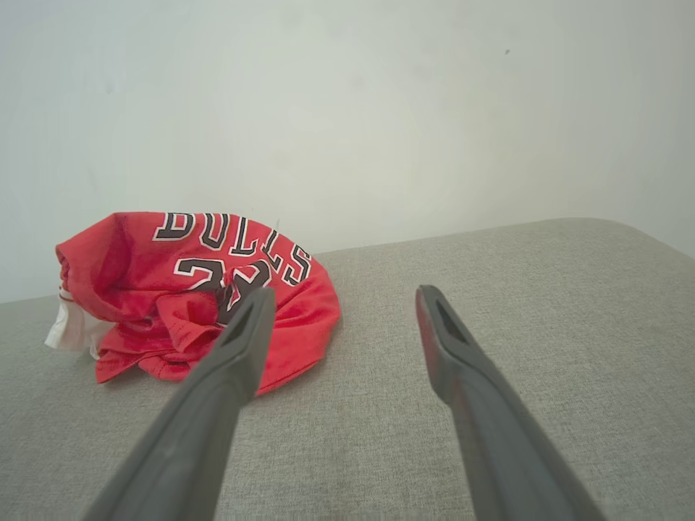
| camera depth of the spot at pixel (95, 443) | 22.3 cm |
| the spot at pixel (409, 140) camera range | 54.4 cm |
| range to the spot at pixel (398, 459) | 18.1 cm |
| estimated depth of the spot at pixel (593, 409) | 18.5 cm |
